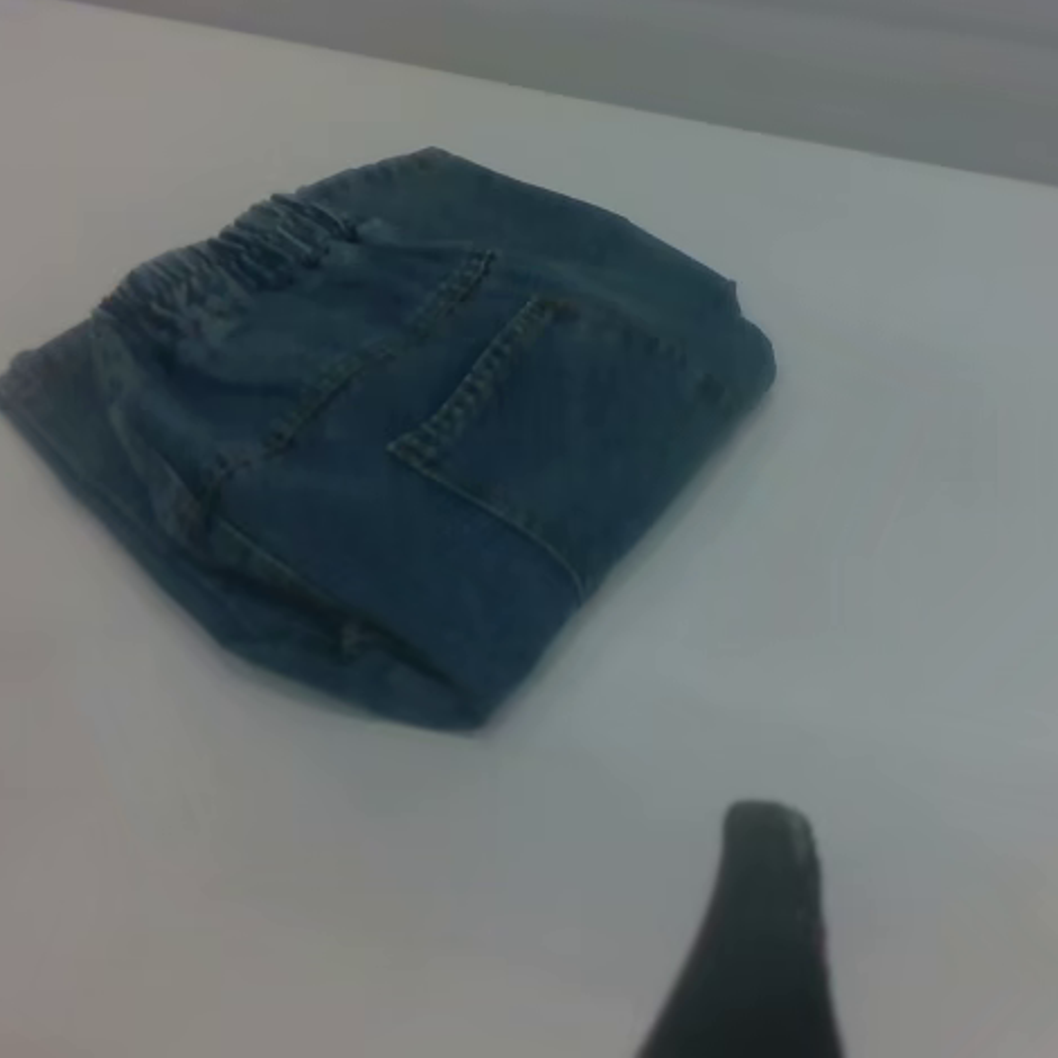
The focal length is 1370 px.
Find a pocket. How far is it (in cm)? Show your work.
Pixel: (579, 417)
Edges: (480, 356), (665, 504)
Apparent size = sqrt((665 - 480)**2 + (504 - 356)**2) = 237 px
Actual size ~ 10.2 cm
Depth = focal length * actual size / apparent size = 1370 * 10.2 / 237 = 59.0 cm
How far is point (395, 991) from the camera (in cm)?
43.5
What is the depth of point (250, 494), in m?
0.522
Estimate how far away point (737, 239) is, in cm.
69.9
